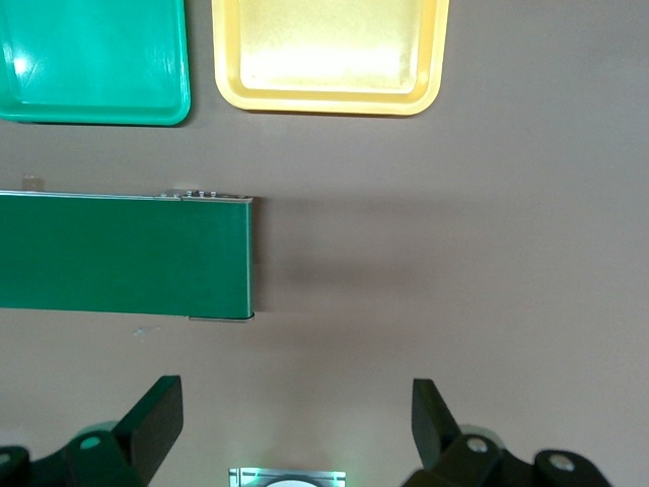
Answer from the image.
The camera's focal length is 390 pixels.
Prompt: From the camera's point of view, is point 131,283 more than 200 mm away? Reply YES or NO.
Response: YES

Prompt: What's the depth to point 432,432 in mm?
Response: Roughly 118 mm

Prompt: Determine whether point 283,269 is positioned at a distance of less than 200 mm from the camera. Reply YES or NO.
Response: NO

Prompt: How far apart, point to point, are point 421,328 and point 283,269 in mm?
Response: Roughly 220 mm

Prompt: Find the distance between point 597,93 and the camera. Report lengths in mm.
Response: Roughly 483 mm

